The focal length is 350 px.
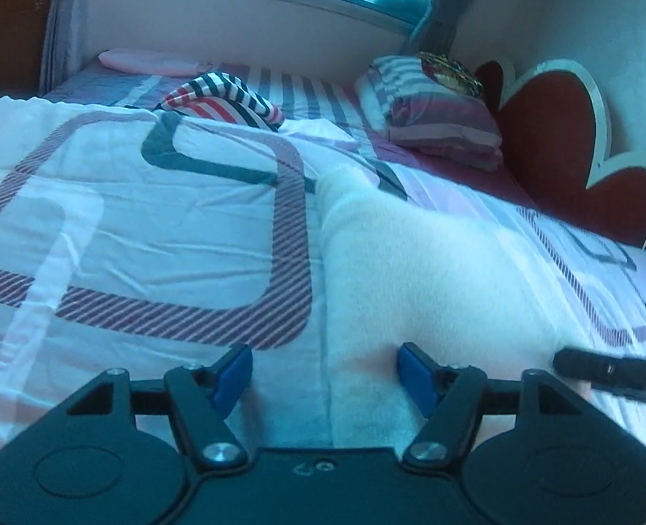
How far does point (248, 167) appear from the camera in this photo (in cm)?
28.3

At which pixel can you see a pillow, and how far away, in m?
(434, 118), 1.147 m

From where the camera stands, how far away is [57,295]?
14.2 centimetres

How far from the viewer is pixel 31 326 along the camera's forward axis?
0.12 m

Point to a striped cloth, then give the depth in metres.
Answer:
(224, 102), 0.690 metres

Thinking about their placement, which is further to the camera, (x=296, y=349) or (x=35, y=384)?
(x=296, y=349)

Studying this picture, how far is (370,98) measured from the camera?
1.36 m

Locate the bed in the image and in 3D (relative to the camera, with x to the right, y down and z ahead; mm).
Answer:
(137,212), at (-122, -33, 206)

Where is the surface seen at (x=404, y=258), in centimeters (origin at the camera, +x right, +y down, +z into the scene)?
(4.2, -0.2, 18.0)

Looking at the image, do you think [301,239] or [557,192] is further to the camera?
[557,192]

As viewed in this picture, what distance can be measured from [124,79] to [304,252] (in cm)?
134.3

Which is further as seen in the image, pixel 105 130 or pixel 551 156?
pixel 551 156

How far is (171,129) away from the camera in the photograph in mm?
295

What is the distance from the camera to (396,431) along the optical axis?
126 mm

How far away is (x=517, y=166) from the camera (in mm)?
1304

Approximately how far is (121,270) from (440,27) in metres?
1.87

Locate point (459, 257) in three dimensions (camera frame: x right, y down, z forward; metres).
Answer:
(0.080, -0.003, 0.193)

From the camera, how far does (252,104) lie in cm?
72.2

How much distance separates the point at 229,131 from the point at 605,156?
1229 millimetres

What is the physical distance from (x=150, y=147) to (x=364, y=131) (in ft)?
3.47
